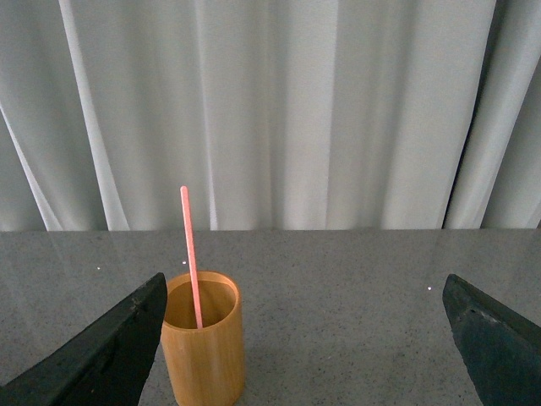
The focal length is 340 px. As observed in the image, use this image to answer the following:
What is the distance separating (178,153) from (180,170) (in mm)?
34

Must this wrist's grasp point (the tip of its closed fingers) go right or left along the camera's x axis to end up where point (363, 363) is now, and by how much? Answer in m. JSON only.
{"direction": "right", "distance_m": 0.104}

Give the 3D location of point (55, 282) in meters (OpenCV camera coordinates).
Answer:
(-0.345, 0.120, 0.535)

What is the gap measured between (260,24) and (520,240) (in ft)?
1.959

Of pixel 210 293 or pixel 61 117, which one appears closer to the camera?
pixel 210 293

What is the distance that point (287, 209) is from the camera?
0.652m

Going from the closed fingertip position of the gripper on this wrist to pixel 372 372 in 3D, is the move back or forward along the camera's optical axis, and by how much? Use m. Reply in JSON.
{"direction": "forward", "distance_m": 0.292}

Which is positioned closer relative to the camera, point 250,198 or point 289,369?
point 289,369

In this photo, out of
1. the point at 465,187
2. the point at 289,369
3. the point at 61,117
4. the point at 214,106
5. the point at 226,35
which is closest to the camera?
the point at 289,369

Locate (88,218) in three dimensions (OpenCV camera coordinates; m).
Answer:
(-0.360, 0.022, 0.661)

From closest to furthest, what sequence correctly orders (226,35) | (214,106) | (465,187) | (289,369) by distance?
(289,369)
(226,35)
(214,106)
(465,187)

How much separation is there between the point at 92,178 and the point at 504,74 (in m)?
0.730

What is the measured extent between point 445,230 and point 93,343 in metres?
0.693

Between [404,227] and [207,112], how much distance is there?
1.425 ft

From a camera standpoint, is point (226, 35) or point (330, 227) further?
point (330, 227)

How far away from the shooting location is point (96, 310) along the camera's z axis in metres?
0.482

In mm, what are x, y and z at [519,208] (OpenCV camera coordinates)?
(484, 2, 649)

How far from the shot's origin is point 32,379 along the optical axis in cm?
6.1

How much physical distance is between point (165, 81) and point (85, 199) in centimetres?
28.2

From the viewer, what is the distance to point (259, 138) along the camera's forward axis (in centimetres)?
58.0

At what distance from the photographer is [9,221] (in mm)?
663

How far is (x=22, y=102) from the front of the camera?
52.7 cm

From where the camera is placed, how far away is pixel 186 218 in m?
0.344

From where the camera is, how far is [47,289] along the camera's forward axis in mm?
520

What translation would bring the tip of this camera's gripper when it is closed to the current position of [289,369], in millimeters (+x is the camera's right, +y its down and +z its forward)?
(14, 169, 297)

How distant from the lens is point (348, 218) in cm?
65.6

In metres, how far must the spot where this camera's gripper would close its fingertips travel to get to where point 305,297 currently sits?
0.416
